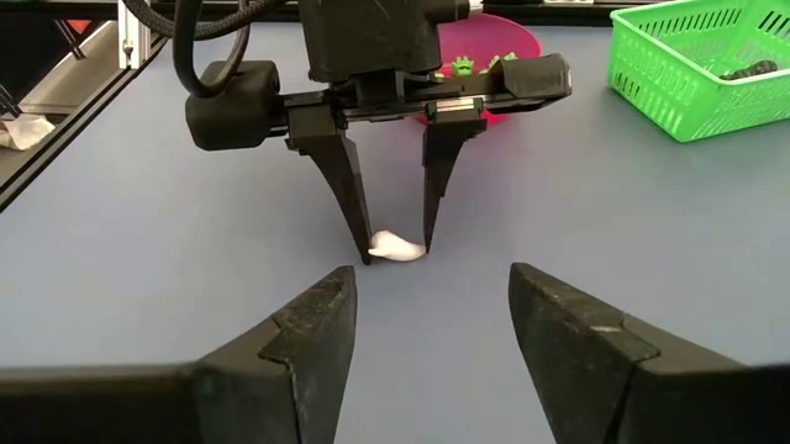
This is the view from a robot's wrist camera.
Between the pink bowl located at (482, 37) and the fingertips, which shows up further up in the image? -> the pink bowl located at (482, 37)
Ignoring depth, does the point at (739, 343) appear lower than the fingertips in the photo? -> yes
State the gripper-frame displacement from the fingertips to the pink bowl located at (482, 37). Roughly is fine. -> right 65 millimetres, up 82 millimetres, forward 278 millimetres
